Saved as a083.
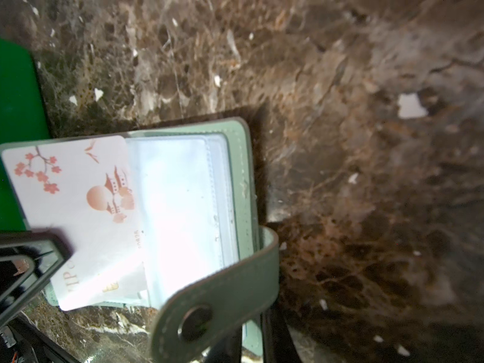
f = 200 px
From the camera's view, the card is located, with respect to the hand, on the left.
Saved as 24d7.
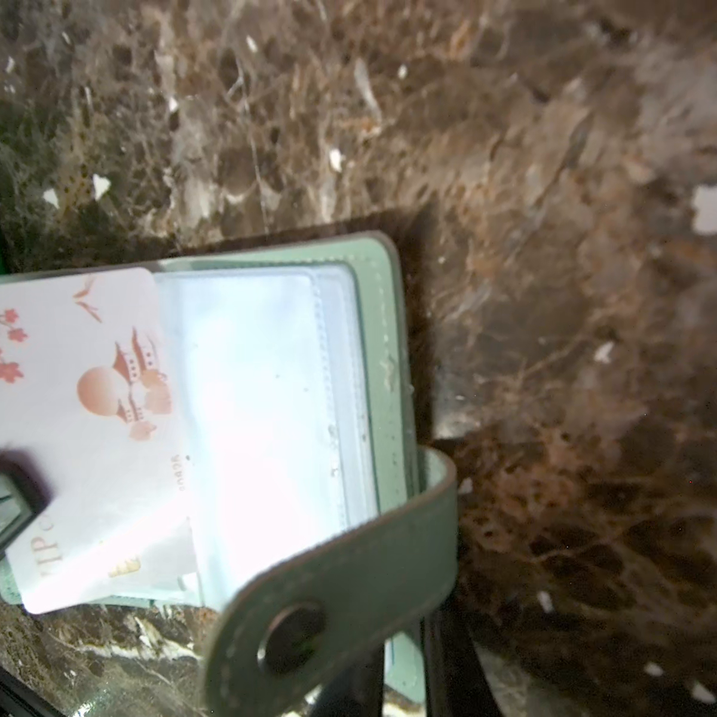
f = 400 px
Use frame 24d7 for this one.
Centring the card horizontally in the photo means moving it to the right.
